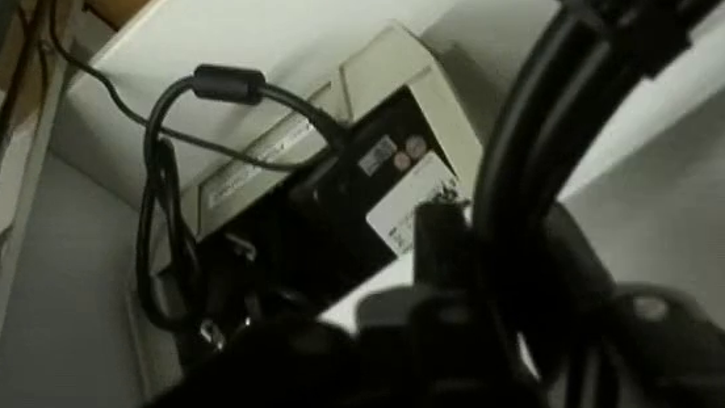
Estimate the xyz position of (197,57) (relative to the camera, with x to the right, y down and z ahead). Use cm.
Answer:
(-9.9, -8.8, 58.1)

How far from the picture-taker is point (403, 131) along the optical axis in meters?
0.506

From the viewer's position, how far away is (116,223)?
582 mm

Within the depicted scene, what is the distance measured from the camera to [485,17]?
1.925 feet

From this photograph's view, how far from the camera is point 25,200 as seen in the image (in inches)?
18.09

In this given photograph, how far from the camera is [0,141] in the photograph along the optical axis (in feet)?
1.572

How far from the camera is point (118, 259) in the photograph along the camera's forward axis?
0.561 meters

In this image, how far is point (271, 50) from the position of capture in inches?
23.00

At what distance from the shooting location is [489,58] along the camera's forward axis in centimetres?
60.5

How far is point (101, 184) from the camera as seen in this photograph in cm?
60.3
